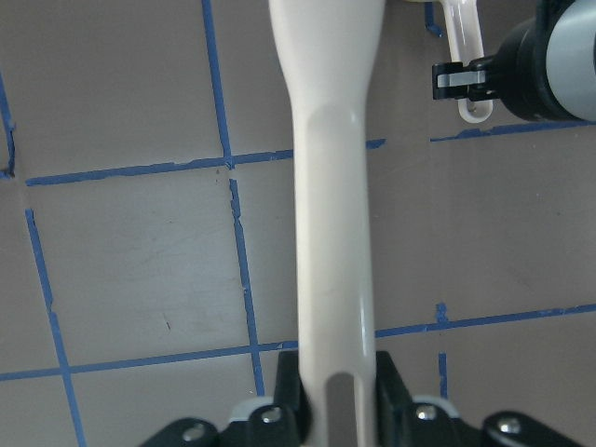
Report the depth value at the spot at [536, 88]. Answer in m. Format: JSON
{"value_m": 0.267}
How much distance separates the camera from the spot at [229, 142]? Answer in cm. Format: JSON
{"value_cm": 49.8}
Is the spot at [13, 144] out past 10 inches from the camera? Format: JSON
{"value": true}
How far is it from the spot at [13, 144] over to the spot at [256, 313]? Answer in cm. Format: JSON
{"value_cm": 34.1}
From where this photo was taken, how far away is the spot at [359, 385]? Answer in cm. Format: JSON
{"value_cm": 13.2}
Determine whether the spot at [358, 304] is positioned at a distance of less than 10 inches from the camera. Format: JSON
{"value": true}
